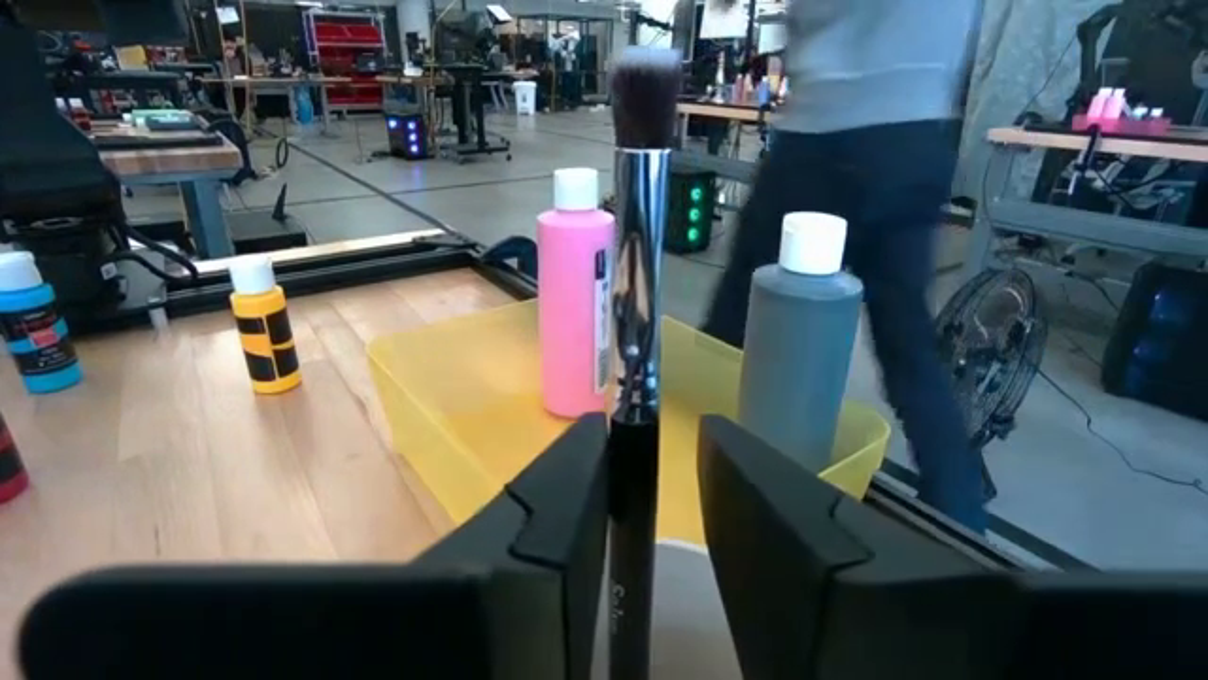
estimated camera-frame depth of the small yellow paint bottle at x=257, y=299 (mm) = 422
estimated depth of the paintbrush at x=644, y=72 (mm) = 83
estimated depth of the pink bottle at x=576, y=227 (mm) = 346
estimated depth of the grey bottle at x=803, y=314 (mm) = 219
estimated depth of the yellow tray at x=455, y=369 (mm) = 422
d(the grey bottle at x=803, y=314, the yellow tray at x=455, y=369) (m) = 0.268
